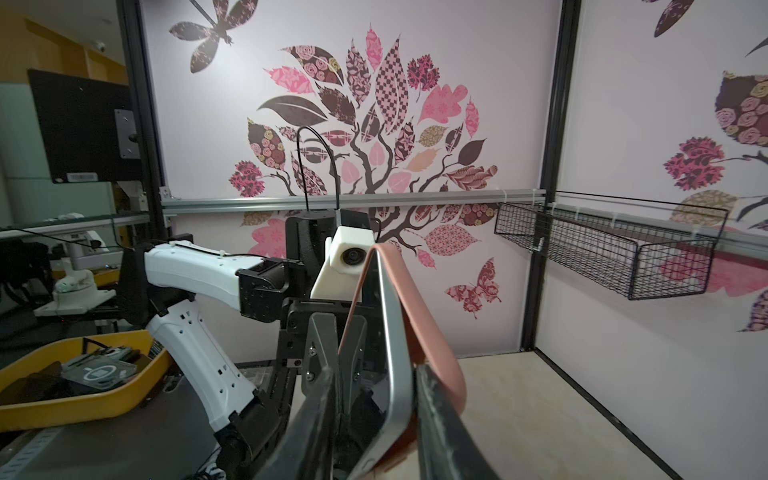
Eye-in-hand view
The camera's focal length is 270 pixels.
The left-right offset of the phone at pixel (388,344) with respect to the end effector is 0.6 centimeters to the right.
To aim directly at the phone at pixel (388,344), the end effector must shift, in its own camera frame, up.
